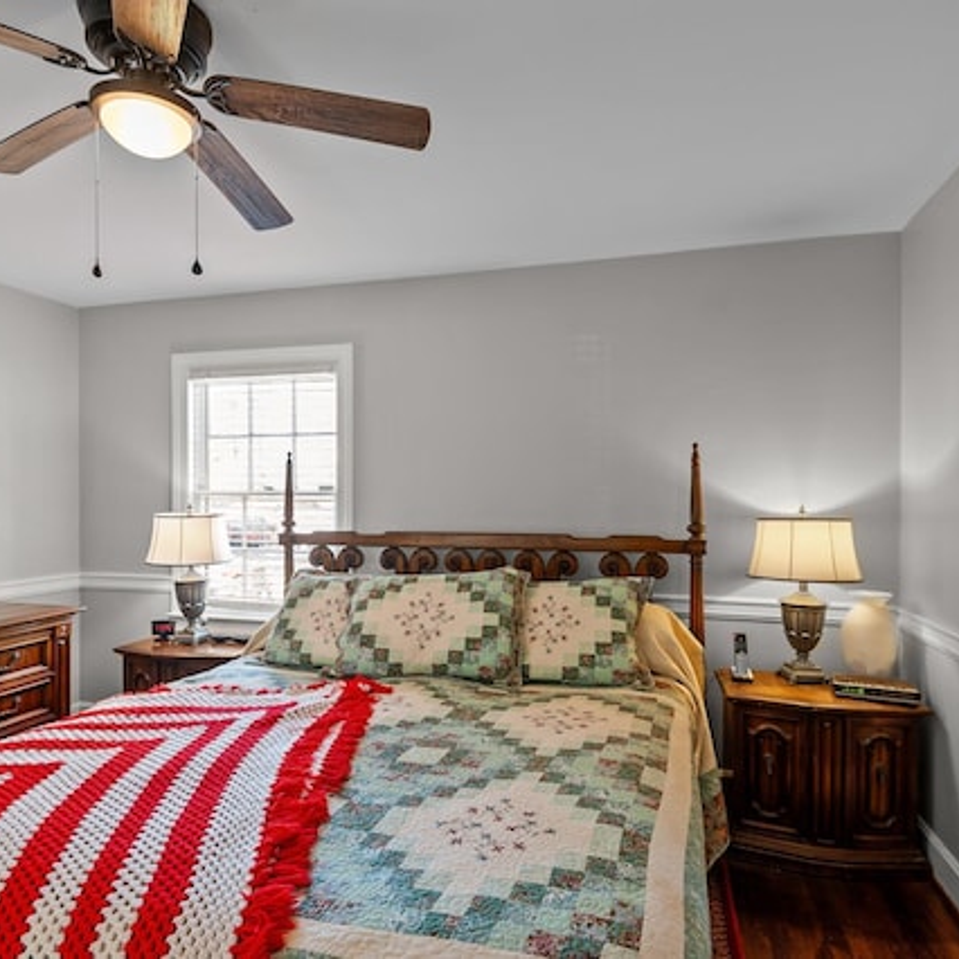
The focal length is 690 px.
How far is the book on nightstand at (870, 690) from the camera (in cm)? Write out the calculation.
Endpoints: (830, 684), (921, 694)
Real size ≈ 33.8 cm
Size in pixels = √((921 - 830)² + (694 - 684)²) = 92 px
Depth = focal length · real size / size in pixels = 690 · 33.8 / 92 = 253.5 cm
